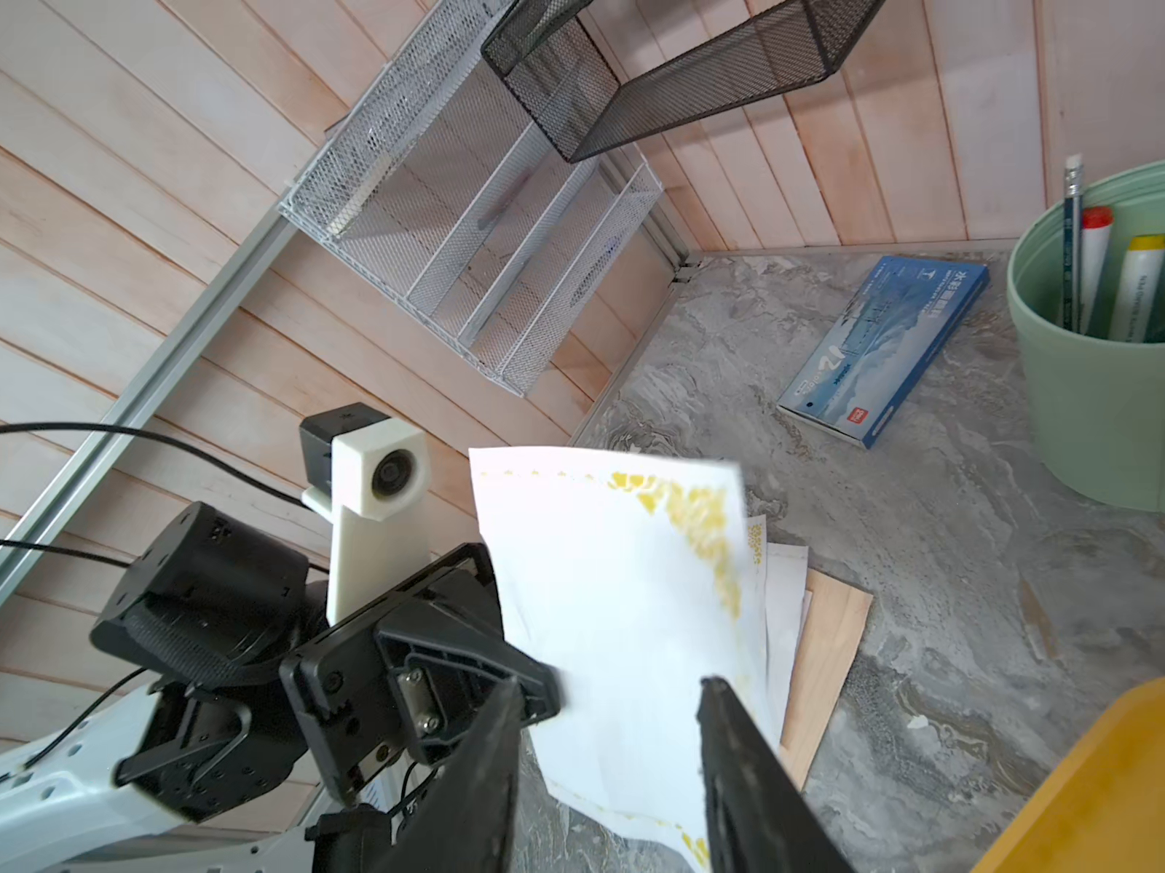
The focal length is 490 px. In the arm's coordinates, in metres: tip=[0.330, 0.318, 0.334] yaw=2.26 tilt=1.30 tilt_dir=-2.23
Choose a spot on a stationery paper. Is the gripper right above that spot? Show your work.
Stationery paper: at (630, 598)
Where the gripper would land: (970, 855)
Error right in the picture: about -0.022 m
Error up in the picture: about 0.040 m
Picture right, in the arm's axes = (cos(yaw), sin(yaw)) = (cos(2.26), sin(2.26)) = (-0.636, 0.772)
Picture up, in the arm's axes = (-sin(yaw), cos(yaw)) = (-0.772, -0.636)
Move = error right * picture right + error up * picture up = -0.022 * (-0.636, 0.772) + 0.040 * (-0.772, -0.636) = (-0.017, -0.042) m
Goal = tip + move = (0.330, 0.318) + (-0.017, -0.042) = (0.313, 0.276) m
Length of the move = sqrt((-0.017)^2 + (-0.042)^2) = 0.045 m
Lined up (within 0.02 m)? 0.045 >= 0.02, so no
